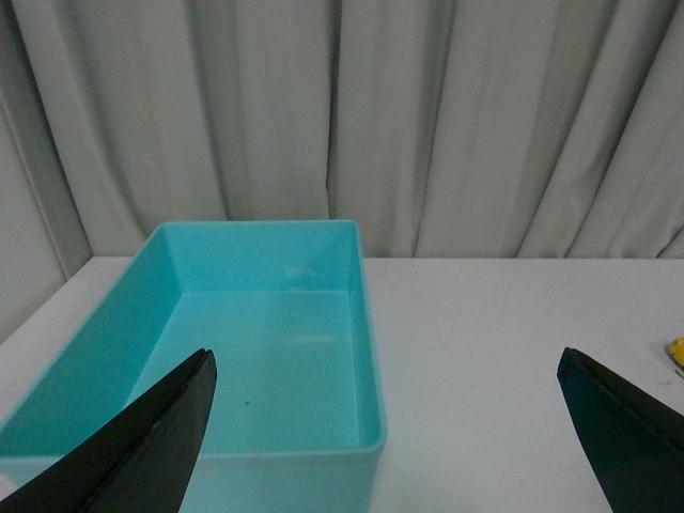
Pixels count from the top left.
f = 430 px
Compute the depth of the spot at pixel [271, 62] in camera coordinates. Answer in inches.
Roughly 18.8 in
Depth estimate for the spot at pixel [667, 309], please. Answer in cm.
Roughly 54.9 cm
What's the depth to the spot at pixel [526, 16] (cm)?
Roughly 45.5 cm
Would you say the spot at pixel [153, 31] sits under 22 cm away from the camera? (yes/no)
No
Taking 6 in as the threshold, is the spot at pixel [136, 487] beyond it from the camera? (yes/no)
No
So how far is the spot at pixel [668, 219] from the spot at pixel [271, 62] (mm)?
Roughly 568 mm
